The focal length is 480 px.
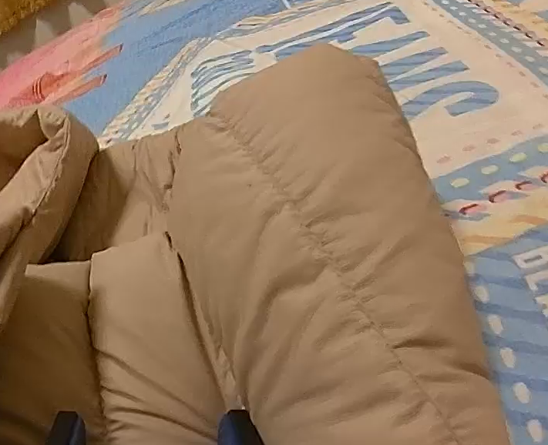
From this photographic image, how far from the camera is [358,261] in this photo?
0.096 meters

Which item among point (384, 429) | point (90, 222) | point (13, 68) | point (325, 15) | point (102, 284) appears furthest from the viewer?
point (13, 68)

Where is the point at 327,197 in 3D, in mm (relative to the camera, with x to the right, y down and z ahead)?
(12, -6, 106)

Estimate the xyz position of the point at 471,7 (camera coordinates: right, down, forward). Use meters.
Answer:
(0.132, -0.137, 0.263)

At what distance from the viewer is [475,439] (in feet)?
0.254

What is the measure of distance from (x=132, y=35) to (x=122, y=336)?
21.15 inches

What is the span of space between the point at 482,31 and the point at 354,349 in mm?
228

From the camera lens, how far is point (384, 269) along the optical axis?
0.094m

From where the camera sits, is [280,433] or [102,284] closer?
[280,433]

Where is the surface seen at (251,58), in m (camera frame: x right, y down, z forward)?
(-0.010, -0.112, 0.315)

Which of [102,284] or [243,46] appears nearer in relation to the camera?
[102,284]

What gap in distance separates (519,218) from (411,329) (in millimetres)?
83

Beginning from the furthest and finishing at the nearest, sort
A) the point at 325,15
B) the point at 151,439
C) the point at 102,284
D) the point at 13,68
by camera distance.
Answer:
the point at 13,68 > the point at 325,15 > the point at 102,284 > the point at 151,439

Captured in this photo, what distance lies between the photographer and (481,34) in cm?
23.6

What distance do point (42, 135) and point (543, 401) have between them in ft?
0.746

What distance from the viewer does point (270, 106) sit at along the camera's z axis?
0.425ft

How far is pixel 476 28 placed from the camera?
24.3 cm

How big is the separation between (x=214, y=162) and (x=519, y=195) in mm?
104

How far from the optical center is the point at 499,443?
3.09 inches

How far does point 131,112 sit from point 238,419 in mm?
289

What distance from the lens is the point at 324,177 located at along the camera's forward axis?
110mm

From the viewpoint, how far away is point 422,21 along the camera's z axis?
0.884ft

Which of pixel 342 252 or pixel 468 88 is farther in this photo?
pixel 468 88
